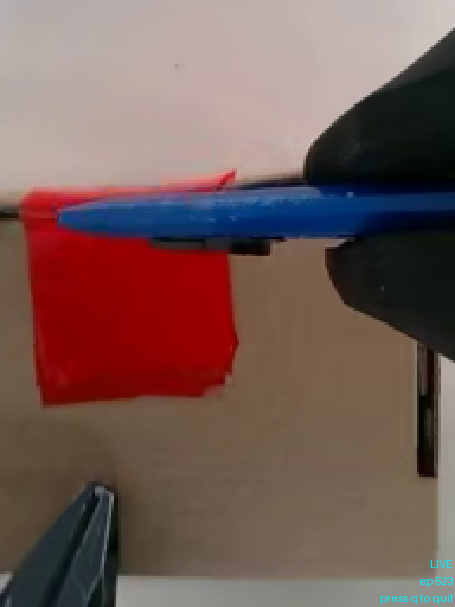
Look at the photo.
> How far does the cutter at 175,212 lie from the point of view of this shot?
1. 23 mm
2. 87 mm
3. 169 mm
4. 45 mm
2
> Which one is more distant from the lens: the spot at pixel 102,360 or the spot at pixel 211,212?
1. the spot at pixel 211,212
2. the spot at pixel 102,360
2
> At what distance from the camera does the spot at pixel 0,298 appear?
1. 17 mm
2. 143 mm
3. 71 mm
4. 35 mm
2
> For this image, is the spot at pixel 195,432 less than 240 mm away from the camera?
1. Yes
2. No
1
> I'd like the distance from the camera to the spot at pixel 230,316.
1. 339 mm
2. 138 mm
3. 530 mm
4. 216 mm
2
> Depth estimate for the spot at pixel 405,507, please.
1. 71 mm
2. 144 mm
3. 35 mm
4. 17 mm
2
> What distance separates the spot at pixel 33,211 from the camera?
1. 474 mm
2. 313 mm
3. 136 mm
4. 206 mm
3
